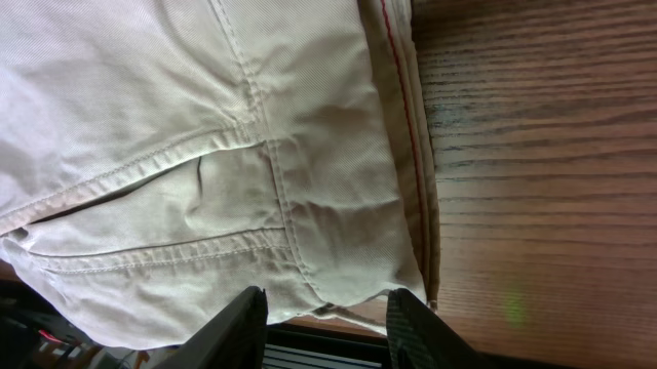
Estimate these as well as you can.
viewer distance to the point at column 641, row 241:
14.6 cm.
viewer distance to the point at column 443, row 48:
11.4 cm.
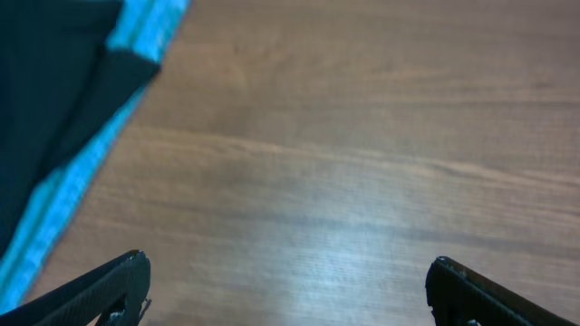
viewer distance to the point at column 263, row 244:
24.2 cm.
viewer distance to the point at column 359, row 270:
23.7 cm.
